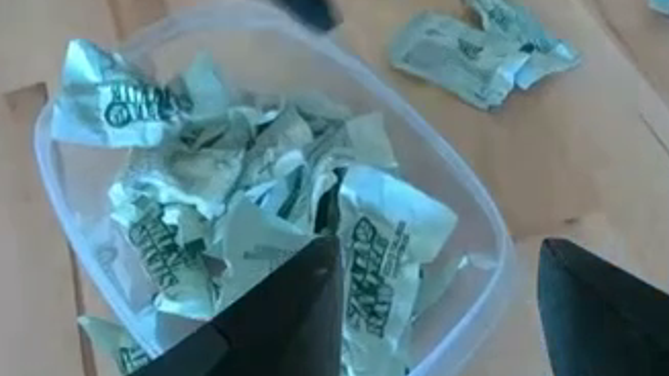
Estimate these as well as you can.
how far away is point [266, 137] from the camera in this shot Looking through the camera, point [266, 137] is about 20.1 cm away.
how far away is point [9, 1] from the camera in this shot Looking through the camera, point [9, 1] is about 30.6 cm away.
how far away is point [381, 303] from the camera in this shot Looking through the camera, point [381, 303] is about 17.5 cm away.
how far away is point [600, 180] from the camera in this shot Looking through the camera, point [600, 180] is about 23.0 cm away.
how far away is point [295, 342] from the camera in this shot Looking through the camera, point [295, 342] is about 7.3 cm away.
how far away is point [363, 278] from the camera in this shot Looking through the camera, point [363, 278] is about 17.6 cm away.
